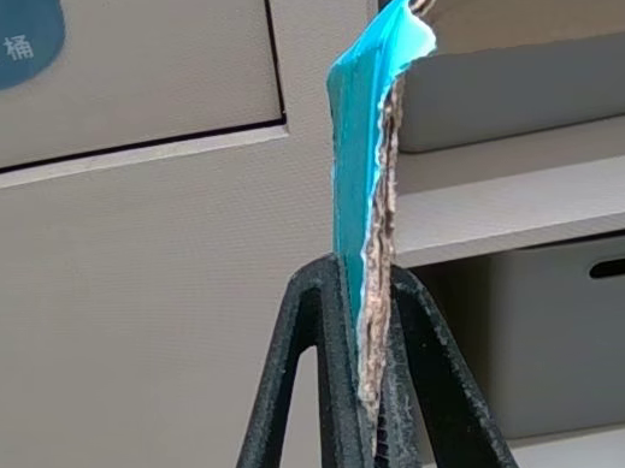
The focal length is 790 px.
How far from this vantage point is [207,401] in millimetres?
573

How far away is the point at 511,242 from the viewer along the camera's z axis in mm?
554

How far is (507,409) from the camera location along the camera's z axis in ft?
2.682

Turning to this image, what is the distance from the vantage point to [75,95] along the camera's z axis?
43.8cm

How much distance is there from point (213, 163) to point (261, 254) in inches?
2.94

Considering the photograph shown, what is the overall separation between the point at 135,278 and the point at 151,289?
0.042ft

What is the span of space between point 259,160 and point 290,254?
73 millimetres

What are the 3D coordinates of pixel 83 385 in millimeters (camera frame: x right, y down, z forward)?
(-164, 108, 544)

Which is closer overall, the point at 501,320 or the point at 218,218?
the point at 218,218

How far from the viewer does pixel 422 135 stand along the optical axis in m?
0.616

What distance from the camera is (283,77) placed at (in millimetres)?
442

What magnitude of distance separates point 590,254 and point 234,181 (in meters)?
0.369

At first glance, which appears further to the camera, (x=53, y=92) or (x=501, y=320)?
(x=501, y=320)

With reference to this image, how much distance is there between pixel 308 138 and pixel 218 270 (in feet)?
0.349

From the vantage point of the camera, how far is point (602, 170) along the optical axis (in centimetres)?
58.9

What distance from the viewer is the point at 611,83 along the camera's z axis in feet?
2.024

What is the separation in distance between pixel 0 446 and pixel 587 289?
0.515 metres

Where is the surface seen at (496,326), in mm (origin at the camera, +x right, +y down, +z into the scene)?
(175, 90, 761)

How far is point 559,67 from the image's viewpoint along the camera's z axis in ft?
1.968

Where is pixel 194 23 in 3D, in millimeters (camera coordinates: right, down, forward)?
(-63, -110, 425)
